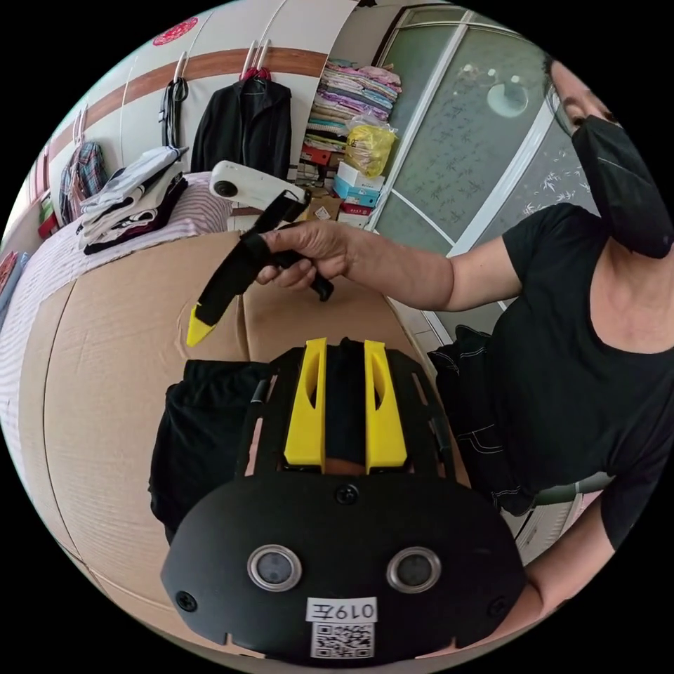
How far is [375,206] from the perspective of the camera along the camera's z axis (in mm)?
1877

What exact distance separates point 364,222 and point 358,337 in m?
2.231

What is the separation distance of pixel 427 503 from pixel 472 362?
1.605 feet

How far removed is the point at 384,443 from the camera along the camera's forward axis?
66 millimetres

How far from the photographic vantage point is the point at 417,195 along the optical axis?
4.706 feet

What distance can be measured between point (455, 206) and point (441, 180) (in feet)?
0.954

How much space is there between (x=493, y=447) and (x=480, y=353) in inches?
9.00

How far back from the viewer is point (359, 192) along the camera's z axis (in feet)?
5.483

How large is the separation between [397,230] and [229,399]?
212.2cm

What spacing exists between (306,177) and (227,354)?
240.4 cm

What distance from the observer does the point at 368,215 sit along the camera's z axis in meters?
2.002

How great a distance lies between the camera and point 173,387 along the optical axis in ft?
0.667

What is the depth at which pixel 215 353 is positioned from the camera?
0.939 ft

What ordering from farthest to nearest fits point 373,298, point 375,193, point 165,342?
1. point 375,193
2. point 373,298
3. point 165,342

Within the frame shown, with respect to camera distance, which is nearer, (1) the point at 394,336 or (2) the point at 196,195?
(1) the point at 394,336

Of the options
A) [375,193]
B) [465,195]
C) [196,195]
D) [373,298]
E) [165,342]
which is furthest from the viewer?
[375,193]

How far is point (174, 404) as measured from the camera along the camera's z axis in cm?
19.3

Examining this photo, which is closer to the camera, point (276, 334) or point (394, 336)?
point (276, 334)

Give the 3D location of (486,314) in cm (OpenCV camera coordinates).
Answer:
(103.2, -18.8, 115.8)

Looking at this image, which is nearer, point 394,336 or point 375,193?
point 394,336

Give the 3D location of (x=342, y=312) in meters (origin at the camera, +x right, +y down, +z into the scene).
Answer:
(0.004, -0.058, 0.395)

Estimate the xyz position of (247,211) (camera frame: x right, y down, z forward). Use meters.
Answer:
(-0.957, -1.332, 1.647)

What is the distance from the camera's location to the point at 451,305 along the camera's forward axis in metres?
0.345
